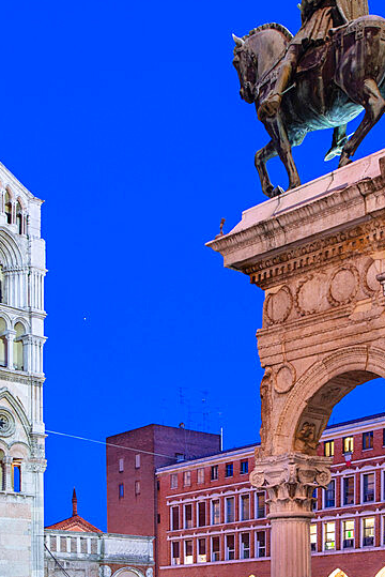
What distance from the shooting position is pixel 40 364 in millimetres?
54285

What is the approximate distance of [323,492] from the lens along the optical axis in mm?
71890

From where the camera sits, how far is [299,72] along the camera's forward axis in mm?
12526

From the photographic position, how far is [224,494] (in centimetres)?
7713

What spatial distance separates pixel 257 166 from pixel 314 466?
380 centimetres

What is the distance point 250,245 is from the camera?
40.3 feet

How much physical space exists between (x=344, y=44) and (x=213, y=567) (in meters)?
68.7

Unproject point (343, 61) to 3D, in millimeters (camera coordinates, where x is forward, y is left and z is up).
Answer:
(11907, -1617, 2411)

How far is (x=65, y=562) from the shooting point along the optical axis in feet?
182

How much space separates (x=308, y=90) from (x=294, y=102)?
0.27m

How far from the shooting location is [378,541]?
6373cm

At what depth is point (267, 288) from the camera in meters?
12.4

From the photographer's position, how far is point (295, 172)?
12.5 metres

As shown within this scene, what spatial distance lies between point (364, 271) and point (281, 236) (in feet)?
3.59

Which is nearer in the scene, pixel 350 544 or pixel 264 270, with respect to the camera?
pixel 264 270

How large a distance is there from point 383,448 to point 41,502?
22.4 metres

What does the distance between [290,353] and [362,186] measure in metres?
2.22

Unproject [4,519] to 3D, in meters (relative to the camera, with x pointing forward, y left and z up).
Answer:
(51.24, 8.80, -10.82)

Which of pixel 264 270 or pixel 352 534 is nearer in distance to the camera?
pixel 264 270

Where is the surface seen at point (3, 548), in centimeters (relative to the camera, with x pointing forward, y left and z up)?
(5073, 878, -1207)

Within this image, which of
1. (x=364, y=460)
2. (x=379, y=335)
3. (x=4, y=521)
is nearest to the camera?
(x=379, y=335)

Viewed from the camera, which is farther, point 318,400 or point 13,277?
point 13,277

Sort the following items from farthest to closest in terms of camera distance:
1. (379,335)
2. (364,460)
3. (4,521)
1. (364,460)
2. (4,521)
3. (379,335)
